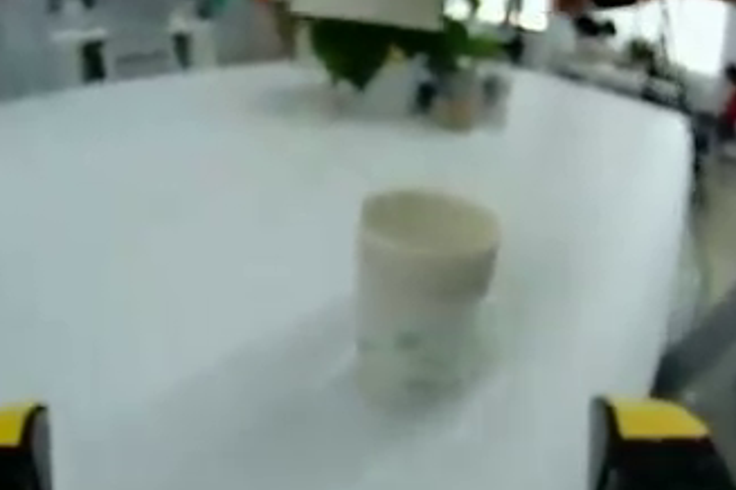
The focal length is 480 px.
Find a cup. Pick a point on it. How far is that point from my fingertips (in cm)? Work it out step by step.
Where the fingertips would meet: at (292, 389), depth ~ 12.4 cm
Cup: at (397, 315), depth ~ 22.7 cm
Ahead = object depth - fingertip depth = 22.7 - 12.4 = 10.3 cm
Right of the fingertips ~ 4.9 cm
Down from the fingertips ~ 0.4 cm
Distance = sqrt(ahead**2 + right**2 + down**2) = sqrt(10.3**2 + 4.9**2 + 0.4**2) = 11.4 cm
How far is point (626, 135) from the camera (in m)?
0.935
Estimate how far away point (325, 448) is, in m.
0.227
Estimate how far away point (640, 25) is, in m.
3.928
